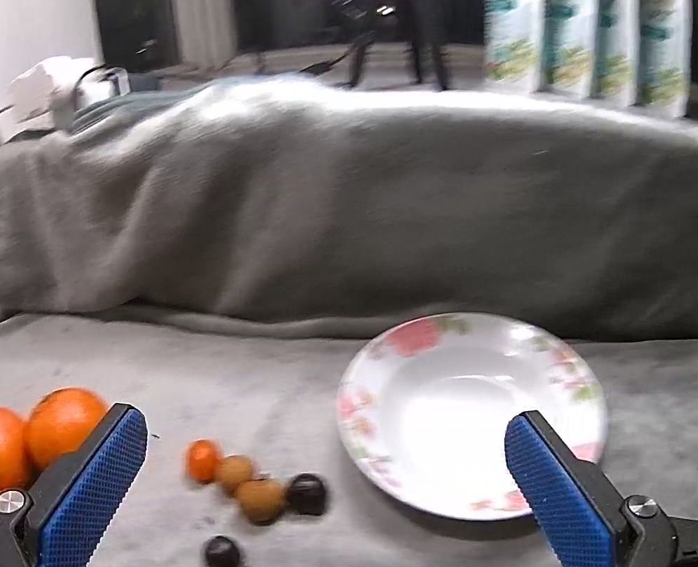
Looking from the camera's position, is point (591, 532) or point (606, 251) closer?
point (591, 532)

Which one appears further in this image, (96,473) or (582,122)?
(582,122)

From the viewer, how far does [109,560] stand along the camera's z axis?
0.643ft

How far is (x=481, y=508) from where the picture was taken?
20.6 centimetres

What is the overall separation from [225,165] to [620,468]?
0.361 m

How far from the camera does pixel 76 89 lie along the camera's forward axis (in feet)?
1.042

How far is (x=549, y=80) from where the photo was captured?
410 millimetres

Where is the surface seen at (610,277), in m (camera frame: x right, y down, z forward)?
(0.217, -0.005, 0.312)

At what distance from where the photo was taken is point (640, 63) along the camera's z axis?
1.207 feet

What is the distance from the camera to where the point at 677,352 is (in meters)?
0.311

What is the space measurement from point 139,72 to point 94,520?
3.179ft

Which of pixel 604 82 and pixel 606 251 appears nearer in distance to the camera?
pixel 606 251

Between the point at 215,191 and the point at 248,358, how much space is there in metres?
0.141

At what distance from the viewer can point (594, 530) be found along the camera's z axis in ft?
0.213

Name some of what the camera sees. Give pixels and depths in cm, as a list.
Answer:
- floral white plate (472, 415): 28.6 cm
- tiny orange fruit (203, 459): 25.3 cm

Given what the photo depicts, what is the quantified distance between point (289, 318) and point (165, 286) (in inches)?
4.85

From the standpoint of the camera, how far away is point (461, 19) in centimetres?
87.8

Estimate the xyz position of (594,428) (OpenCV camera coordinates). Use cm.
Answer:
(15.9, 9.2, 23.6)
